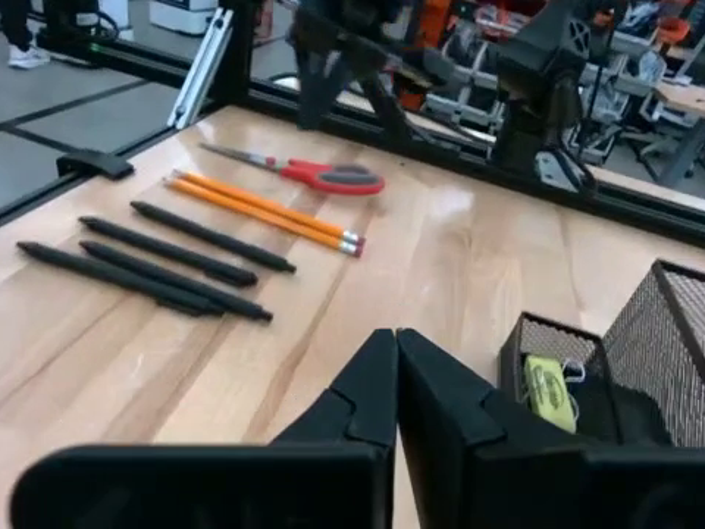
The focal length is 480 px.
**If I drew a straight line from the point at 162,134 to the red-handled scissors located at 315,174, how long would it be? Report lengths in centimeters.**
16.7 cm

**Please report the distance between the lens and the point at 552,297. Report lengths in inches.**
15.5 in

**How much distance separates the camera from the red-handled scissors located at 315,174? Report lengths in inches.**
18.0 in

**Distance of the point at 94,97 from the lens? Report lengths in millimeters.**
2638 mm

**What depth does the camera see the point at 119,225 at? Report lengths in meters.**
0.338 m

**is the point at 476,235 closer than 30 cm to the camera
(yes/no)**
no

